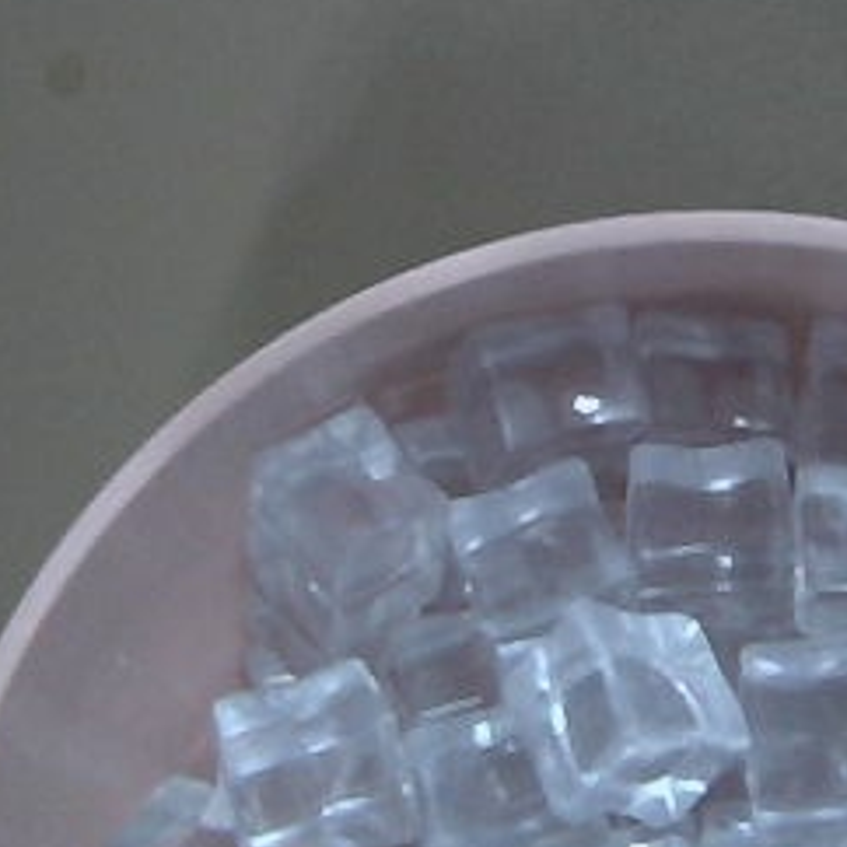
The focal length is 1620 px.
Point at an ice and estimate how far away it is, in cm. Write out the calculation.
Pixel: (621, 701)
Edges: (572, 603), (675, 818)
Size in pixels = sqrt((675 - 572)^2 + (818 - 603)^2) = 238 px
True size ≈ 3.3 cm
Depth = focal length * true size / size in pixels = 1620 * 3.3 / 238 = 22.5 cm
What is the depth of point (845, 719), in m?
0.229
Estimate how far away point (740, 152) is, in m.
0.293
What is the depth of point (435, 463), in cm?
23.4
